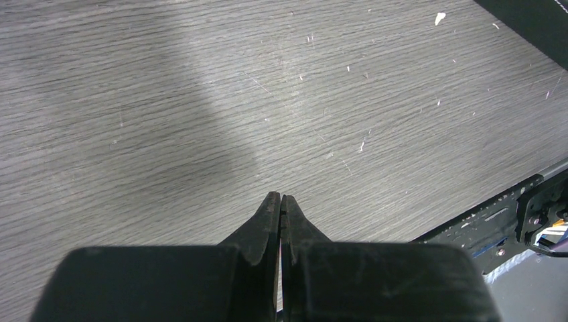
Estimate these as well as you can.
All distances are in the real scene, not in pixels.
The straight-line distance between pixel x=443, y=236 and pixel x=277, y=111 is 9 inches.
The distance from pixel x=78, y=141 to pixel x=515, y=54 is 13 inches.
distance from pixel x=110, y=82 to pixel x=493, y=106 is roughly 12 inches
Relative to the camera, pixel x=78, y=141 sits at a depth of 5 inches.
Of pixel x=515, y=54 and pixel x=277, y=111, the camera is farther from pixel x=515, y=54.
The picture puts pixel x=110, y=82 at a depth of 5 inches.
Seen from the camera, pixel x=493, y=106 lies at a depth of 10 inches.
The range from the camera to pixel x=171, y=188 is 6 inches.
